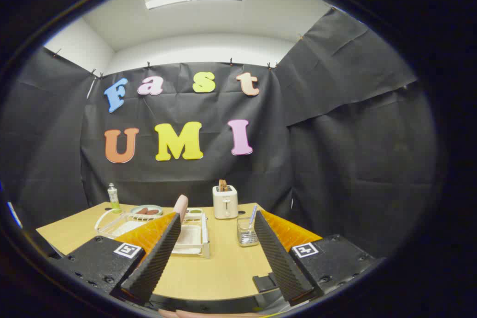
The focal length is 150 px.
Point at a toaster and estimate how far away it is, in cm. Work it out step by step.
Location: (225, 202)
Endpoints: (213, 202), (237, 201)
Apparent size = sqrt((237 - 213)^2 + (202 - 201)^2) = 24 px
Actual size: about 12.0 cm
Depth = focal length * actual size / apparent size = 150 * 12.0 / 24 = 75.0 cm
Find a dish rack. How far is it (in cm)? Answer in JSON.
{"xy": [192, 237], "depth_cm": 48.8}
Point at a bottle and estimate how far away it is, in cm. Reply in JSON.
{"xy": [113, 198], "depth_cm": 66.0}
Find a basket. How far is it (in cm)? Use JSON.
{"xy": [247, 233], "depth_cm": 42.8}
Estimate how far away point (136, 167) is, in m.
0.96
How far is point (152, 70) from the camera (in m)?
1.02
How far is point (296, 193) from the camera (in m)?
1.02
